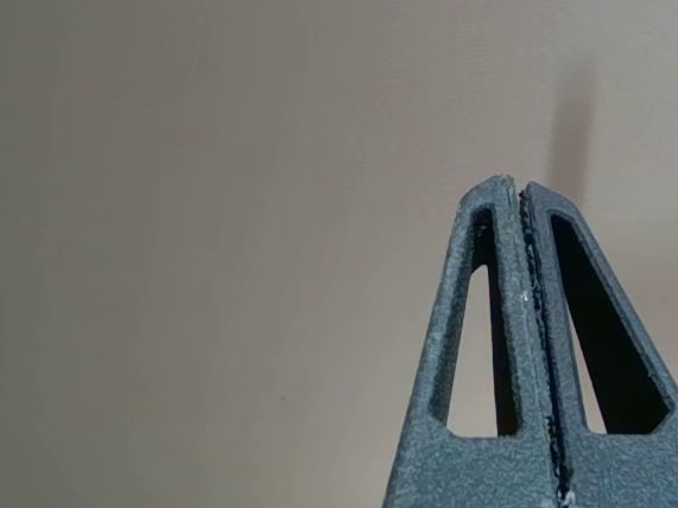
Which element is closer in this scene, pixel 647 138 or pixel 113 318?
pixel 647 138

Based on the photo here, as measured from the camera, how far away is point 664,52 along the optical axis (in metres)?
0.498

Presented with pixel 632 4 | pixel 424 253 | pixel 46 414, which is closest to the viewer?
pixel 632 4

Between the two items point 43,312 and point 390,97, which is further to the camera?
point 43,312

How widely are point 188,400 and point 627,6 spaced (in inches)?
19.69

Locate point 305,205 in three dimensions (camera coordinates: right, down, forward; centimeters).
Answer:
(-2.3, -3.5, 58.0)

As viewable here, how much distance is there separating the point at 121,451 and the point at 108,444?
0.62 inches

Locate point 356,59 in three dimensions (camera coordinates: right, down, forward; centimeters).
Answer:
(1.3, -12.7, 50.3)

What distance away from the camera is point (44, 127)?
21.12 inches

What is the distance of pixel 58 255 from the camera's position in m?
0.610

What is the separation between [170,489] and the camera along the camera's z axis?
0.814 m

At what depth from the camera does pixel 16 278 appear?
624 mm

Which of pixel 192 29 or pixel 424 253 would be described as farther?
pixel 424 253

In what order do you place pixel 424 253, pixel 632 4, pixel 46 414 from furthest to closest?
pixel 46 414
pixel 424 253
pixel 632 4

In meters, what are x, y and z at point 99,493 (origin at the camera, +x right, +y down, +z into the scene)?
(-0.236, 0.240, 0.813)

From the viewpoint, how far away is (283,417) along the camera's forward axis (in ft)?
2.433

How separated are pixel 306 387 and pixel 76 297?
0.693 feet

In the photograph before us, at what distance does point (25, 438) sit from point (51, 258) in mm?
230

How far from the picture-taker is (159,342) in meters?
0.671

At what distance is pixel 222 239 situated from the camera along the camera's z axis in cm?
60.1

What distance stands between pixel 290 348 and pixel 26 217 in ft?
0.760

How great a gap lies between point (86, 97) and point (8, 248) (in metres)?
0.150

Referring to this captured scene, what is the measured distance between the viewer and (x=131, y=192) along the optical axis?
1.878 ft
